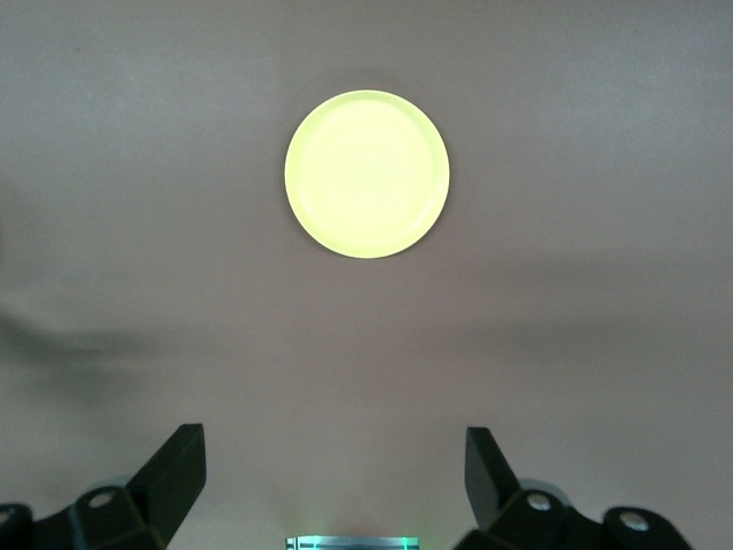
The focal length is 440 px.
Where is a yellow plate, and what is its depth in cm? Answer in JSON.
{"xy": [367, 175], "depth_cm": 51.2}
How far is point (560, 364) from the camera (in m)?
0.569
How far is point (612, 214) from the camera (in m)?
0.523
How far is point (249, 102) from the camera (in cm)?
49.8
